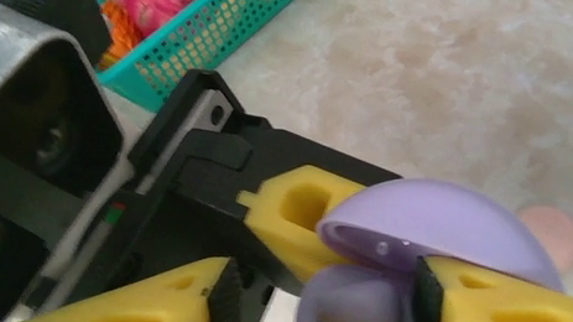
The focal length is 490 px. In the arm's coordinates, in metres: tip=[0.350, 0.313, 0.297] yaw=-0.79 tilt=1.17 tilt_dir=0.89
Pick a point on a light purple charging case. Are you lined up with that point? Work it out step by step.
Light purple charging case: at (449, 223)
Where the gripper would land if lowered straight down: (330, 283)
Offset right in the picture: about 0.025 m
Offset up in the picture: about 0.005 m
Picture right, in the arm's axes = (cos(yaw), sin(yaw)) = (cos(-0.79), sin(-0.79)) = (0.704, -0.710)
Picture up, in the arm's axes = (-sin(yaw), cos(yaw)) = (0.710, 0.704)
Move = offset right * picture right + offset up * picture up = 0.025 * (0.704, -0.710) + 0.005 * (0.710, 0.704) = (0.021, -0.014) m
Target = tip + move = (0.350, 0.313) + (0.021, -0.014) = (0.371, 0.299) m
Distance to move = sqrt(0.021^2 + (-0.014)^2) = 0.025 m
Lined up (within 0.02 m)? 0.025 >= 0.02, so no
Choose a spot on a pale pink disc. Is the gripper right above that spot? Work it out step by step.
Pale pink disc: at (548, 232)
Where the gripper would land if lowered straight down: (330, 283)
Offset right in the picture: about 0.096 m
Offset up in the picture: about 0.116 m
Picture right, in the arm's axes = (cos(yaw), sin(yaw)) = (cos(-0.79), sin(-0.79)) = (0.704, -0.710)
Picture up, in the arm's axes = (-sin(yaw), cos(yaw)) = (0.710, 0.704)
Move = offset right * picture right + offset up * picture up = 0.096 * (0.704, -0.710) + 0.116 * (0.710, 0.704) = (0.150, 0.014) m
Target = tip + move = (0.350, 0.313) + (0.150, 0.014) = (0.500, 0.327) m
Distance to move = sqrt(0.150^2 + 0.014^2) = 0.151 m
Lined up (within 0.02 m)? 0.151 >= 0.02, so no
